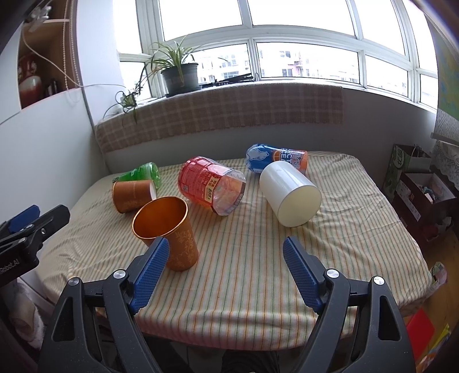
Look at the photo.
### One person says the red bottle at (212,186) is left of the white cup in the camera view; another says right. Which word did the mistaken person use: right or left?
right

### If I tell you to grab whichever is farther left in the image, which do you take, the red bottle at (212,186) or the white cup?
the red bottle

